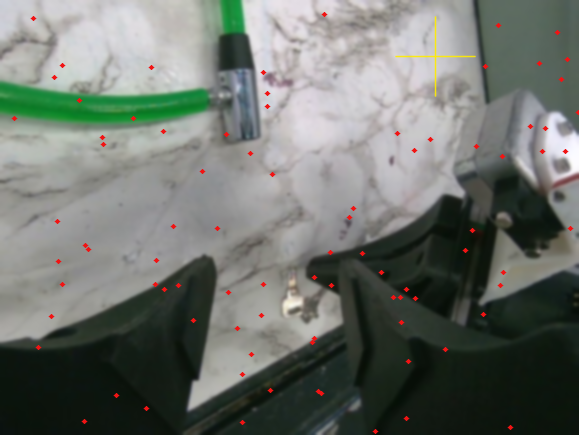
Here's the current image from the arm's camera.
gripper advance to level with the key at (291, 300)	5.1 centimeters
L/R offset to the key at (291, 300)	0.6 centimeters to the right
